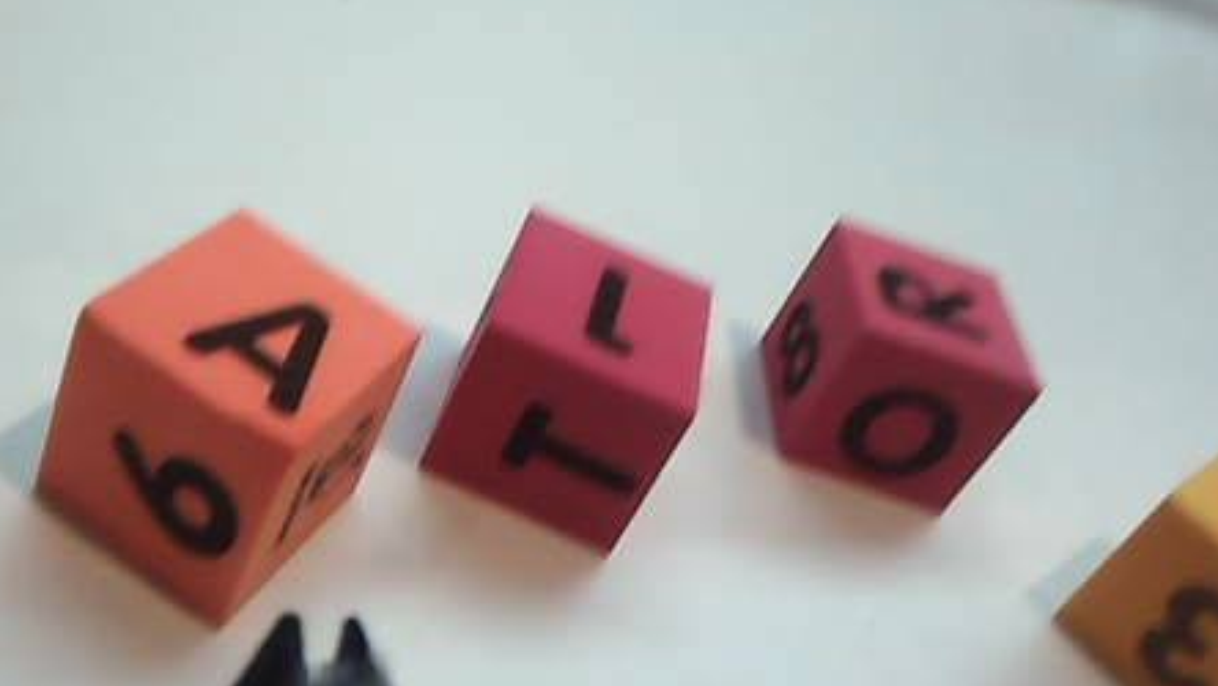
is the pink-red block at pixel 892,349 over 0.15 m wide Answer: no
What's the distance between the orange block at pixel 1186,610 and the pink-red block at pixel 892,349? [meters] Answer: 0.091
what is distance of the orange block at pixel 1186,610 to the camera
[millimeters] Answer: 305
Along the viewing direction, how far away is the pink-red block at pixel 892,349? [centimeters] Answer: 32.2
